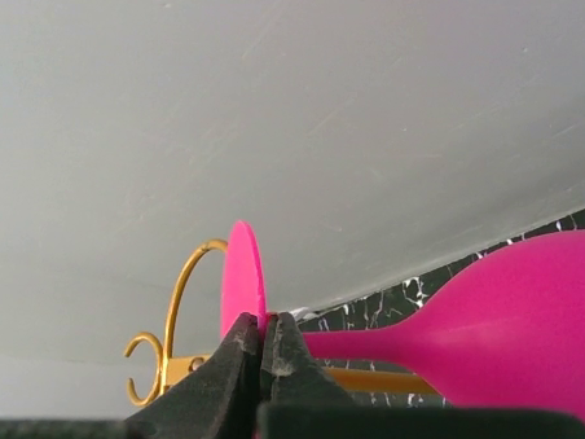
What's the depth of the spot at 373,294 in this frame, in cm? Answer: 63.3 centimetres or so.
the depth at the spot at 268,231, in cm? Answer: Maybe 51.4 centimetres.
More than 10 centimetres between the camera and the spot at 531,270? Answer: yes
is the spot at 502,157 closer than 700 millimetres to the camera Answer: yes
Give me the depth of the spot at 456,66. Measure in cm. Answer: Roughly 32.0 centimetres from the viewpoint.
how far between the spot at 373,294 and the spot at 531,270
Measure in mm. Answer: Just about 461 millimetres.
